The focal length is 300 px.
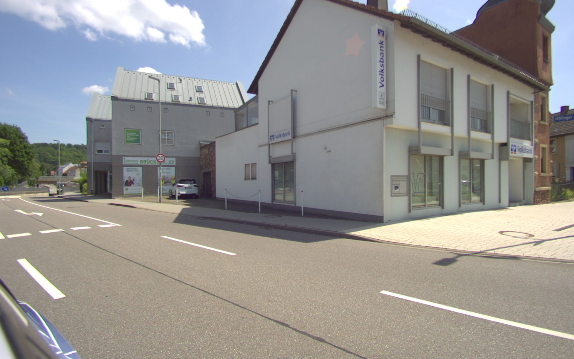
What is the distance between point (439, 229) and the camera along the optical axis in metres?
8.32

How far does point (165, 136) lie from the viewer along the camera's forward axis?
2742 centimetres

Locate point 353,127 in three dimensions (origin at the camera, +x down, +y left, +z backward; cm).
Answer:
(-176, -253, -1055)

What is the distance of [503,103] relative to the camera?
1377 centimetres

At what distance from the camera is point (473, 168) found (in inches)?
505

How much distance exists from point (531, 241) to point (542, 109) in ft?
46.1

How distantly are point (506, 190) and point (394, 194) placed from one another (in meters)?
8.90

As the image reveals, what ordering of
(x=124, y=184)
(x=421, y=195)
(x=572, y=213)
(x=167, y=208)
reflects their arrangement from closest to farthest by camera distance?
(x=421, y=195) < (x=572, y=213) < (x=167, y=208) < (x=124, y=184)

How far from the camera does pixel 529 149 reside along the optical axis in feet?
50.3

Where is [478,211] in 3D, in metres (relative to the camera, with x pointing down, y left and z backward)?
(1.34, -8.30, -12.62)

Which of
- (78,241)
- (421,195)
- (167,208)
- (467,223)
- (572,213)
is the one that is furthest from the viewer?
(167,208)

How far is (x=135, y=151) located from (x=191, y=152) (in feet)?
15.4

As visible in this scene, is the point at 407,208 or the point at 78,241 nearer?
the point at 78,241

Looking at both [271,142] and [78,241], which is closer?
[78,241]

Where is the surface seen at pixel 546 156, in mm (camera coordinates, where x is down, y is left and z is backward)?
(-1197, -15040, -16978)

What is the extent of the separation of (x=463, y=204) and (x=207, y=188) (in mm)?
20327

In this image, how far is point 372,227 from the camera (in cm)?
892

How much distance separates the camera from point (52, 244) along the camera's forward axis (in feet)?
23.6

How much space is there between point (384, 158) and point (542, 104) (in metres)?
14.1

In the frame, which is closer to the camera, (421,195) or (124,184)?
(421,195)

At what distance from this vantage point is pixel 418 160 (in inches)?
450

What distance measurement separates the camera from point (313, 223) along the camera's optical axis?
395 inches

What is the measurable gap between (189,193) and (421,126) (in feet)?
60.3
